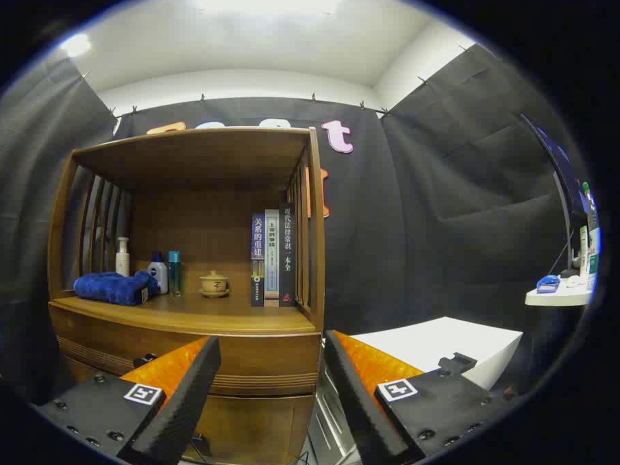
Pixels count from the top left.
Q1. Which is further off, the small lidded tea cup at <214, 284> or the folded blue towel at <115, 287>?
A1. The small lidded tea cup

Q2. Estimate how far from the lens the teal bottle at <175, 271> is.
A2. About 0.548 m

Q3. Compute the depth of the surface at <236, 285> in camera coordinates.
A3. About 0.664 m

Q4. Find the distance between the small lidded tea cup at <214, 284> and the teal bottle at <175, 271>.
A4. About 0.127 m

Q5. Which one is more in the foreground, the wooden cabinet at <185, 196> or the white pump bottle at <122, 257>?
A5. The white pump bottle

